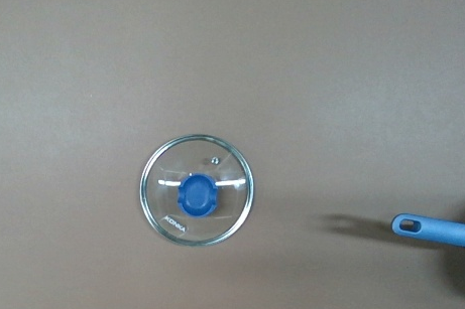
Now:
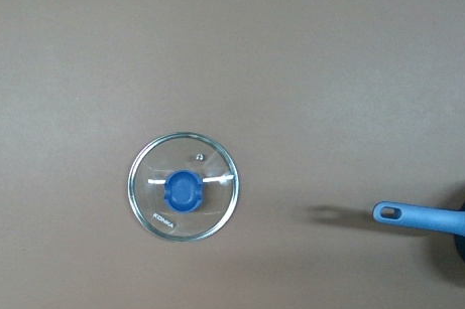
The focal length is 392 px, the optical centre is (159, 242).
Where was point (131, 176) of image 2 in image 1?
[144, 177]
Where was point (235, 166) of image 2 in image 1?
[250, 171]
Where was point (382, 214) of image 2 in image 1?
[401, 227]
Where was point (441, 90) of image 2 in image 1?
[464, 100]
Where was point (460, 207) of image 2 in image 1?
out of view
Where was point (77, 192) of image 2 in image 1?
[87, 192]
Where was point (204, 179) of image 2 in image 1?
[218, 183]
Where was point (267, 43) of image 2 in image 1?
[289, 46]
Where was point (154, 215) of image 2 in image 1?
[166, 218]
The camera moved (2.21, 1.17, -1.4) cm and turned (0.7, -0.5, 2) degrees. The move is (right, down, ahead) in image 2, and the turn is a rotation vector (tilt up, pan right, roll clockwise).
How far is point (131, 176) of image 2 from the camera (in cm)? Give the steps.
Same point in image 1: (144, 177)
Lens distortion: small
Without the rotation = (144, 177) rotated by (-0.7, 0.5, -2) degrees = (145, 182)
Parallax in x = 145 - 131 = 14 px
Pixels from centre = 145 - 159 = -14 px
Depth = (focal length * move right - pixels from centre * move ahead) / parallax = (392 * 2.21 - (-14) * (-1.4)) / 14 = (866.32 - 19.6) / 14 = 846.72 / 14 = 60.5 cm
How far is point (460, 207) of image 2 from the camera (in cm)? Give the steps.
Same point in image 1: out of view, so can't triangulate
Estimated depth: about 60.8 cm
